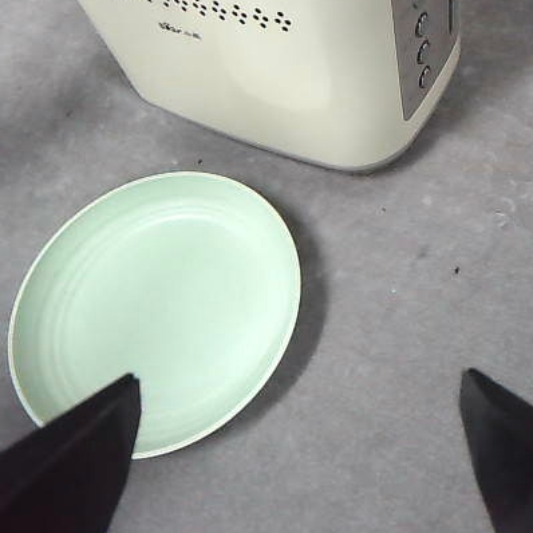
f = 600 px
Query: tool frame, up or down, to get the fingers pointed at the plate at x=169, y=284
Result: For pointing at the plate at x=169, y=284, the required vertical shift in the gripper's frame is down.
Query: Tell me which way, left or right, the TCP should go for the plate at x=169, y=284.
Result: To line up with the plate, the gripper must shift left.
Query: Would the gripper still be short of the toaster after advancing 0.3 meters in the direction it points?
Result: No
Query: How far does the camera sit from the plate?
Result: Measured from the camera, the plate is 0.420 meters away.
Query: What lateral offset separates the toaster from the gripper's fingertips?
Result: With respect to the gripper tips, the lateral displacement of the toaster is 0.009 meters to the right.
